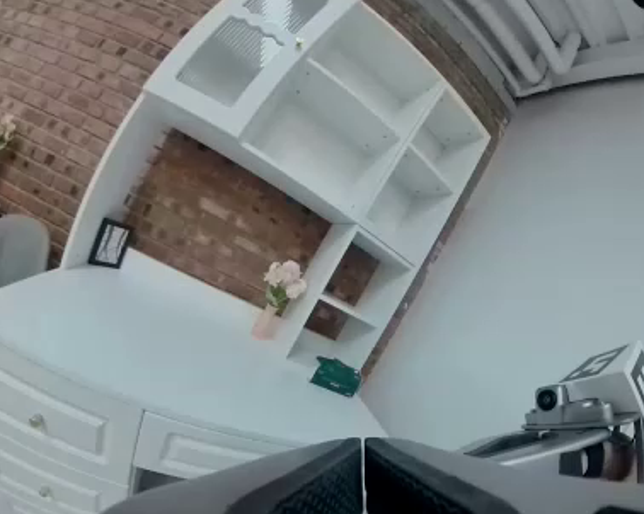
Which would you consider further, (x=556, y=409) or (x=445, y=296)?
(x=445, y=296)

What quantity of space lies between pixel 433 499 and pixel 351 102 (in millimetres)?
935

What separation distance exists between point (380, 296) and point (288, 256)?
40.8 cm

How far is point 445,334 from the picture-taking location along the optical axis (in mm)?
992

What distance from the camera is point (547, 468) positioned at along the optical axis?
0.225 ft

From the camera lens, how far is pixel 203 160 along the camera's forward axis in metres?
0.935

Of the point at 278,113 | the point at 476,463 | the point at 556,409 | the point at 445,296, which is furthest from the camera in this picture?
the point at 445,296

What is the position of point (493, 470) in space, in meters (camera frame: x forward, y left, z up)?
(0.050, -0.051, -0.064)

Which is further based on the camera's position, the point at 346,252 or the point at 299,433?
the point at 346,252

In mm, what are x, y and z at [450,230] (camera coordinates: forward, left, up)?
(1291, -682, 163)

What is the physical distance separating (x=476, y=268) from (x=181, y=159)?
1275 mm

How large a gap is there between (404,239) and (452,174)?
341 mm

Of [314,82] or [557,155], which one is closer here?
[314,82]

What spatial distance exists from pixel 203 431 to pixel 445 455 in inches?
18.08

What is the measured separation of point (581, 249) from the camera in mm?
667

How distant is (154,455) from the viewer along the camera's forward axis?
0.349m

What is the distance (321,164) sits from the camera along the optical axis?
0.995 meters

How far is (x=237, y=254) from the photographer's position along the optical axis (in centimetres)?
101.1

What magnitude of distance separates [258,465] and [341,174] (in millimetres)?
1034

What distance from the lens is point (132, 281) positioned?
2.564 feet

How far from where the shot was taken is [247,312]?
0.944 m

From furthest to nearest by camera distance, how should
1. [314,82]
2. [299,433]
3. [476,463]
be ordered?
[314,82] > [299,433] > [476,463]

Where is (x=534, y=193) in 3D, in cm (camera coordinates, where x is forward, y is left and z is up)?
(96.5, -95.5, 34.6)
